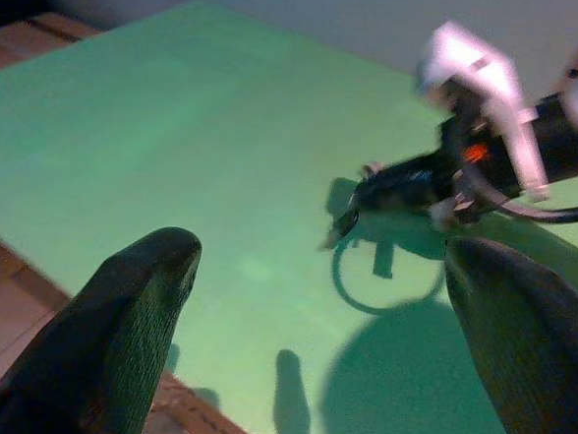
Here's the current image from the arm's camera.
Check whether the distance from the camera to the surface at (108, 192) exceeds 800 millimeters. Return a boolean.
false

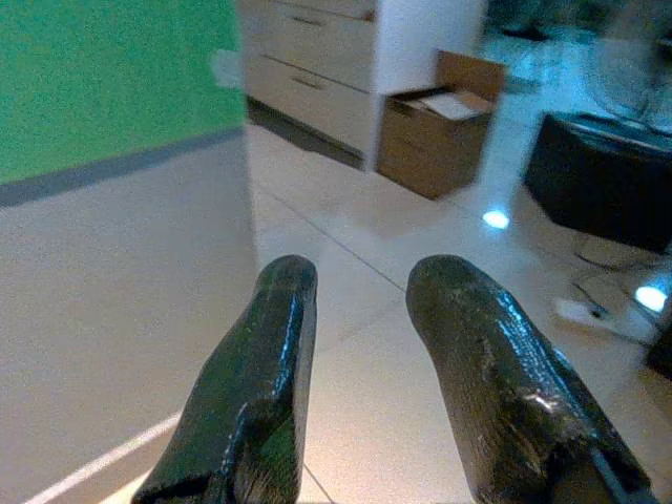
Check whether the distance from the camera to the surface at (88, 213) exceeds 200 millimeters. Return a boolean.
true

